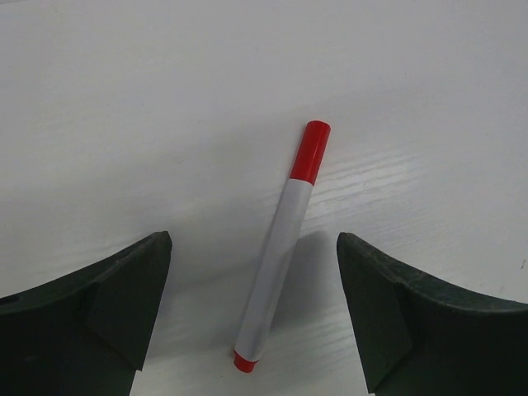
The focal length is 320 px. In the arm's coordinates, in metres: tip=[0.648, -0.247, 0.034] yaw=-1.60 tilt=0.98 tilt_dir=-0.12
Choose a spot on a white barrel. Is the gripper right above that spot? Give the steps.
White barrel: pixel (285, 232)
Going straight down, the gripper lands at: (252, 237)
Offset right in the picture ~ 0.016 m
Offset up in the picture ~ 0.002 m
Picture right, in the arm's axes = (cos(yaw), sin(yaw)) = (cos(-1.60), sin(-1.60)) = (-0.029, -1.000)
Picture up, in the arm's axes = (-sin(yaw), cos(yaw)) = (1.000, -0.029)
Move = offset right * picture right + offset up * picture up = 0.016 * (-0.029, -1.000) + 0.002 * (1.000, -0.029) = (0.002, -0.016) m
Goal = tip + move = (0.648, -0.247) + (0.002, -0.016) = (0.650, -0.263) m
Length of the move = sqrt(0.002**2 + (-0.016)**2) = 0.016 m
Lined up (within 0.02 m)? 0.016 < 0.02, so yes
